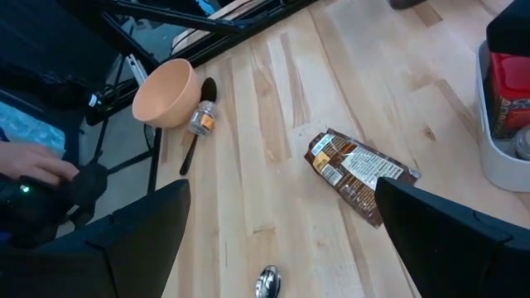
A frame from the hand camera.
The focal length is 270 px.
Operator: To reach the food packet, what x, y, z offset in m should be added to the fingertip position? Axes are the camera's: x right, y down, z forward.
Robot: (0.091, -0.001, 0.222)
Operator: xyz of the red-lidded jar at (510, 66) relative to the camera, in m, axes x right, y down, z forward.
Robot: (0.211, -0.069, 0.228)
